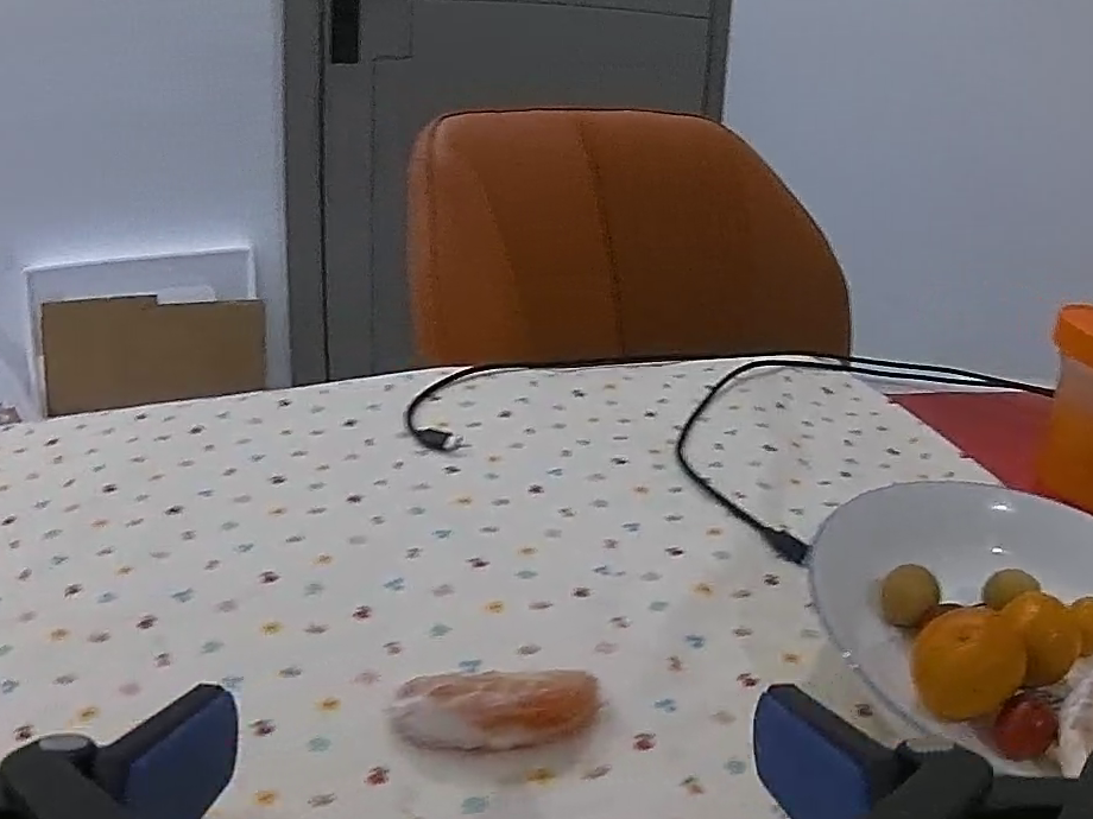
(1) Seen from the wrist camera, is moving the plate near [1003, 525] toward the peeled segment a move to the right or to the left?
Solution: left
(2) Toward the plate near [1003, 525], does the peeled segment need to move up or down in the image?
Solution: up
(3) Fingers open to 54 mm. Is the peeled segment narrow enough for them?
Solution: yes
